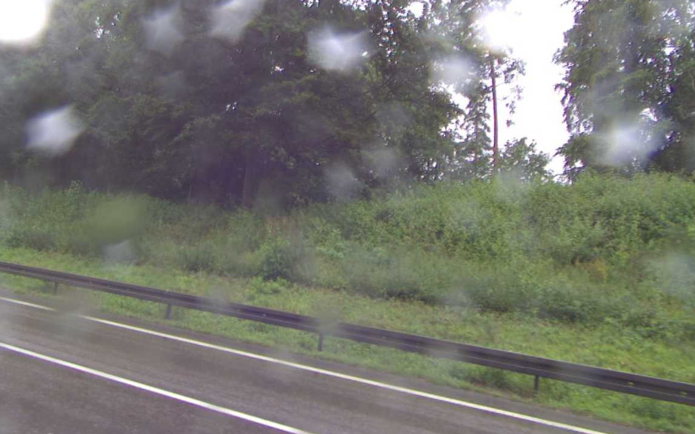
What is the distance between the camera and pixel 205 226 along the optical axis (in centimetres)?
2209

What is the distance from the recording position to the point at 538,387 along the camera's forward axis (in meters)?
10.1

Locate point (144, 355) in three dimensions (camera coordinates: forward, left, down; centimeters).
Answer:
(861, 306, 201)

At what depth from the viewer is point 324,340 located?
485 inches

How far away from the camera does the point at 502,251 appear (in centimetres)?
1613

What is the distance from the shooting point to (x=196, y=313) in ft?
45.7

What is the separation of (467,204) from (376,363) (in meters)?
8.45

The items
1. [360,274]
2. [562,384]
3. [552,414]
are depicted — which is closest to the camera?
[552,414]

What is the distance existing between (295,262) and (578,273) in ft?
22.6

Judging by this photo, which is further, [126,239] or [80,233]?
[80,233]

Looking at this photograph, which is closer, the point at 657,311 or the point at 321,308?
the point at 657,311

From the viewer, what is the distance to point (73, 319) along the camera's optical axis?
11.2m

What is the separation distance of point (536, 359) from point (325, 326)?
3881 millimetres

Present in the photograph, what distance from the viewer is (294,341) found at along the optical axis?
40.1 ft

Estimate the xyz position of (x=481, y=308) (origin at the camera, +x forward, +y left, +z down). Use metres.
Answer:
(13.68, -2.95, 1.98)

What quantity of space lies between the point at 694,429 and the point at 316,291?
8.31m

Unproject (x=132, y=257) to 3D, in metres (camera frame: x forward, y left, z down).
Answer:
(17.84, 6.69, 1.19)

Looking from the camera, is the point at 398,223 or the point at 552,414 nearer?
the point at 552,414

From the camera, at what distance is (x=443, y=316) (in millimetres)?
13264

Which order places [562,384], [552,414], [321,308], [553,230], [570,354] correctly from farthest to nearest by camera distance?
[553,230] → [321,308] → [570,354] → [562,384] → [552,414]

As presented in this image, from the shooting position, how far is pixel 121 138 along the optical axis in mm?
28207

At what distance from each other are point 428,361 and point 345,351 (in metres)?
1.71

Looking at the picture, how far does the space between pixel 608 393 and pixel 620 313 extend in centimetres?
301
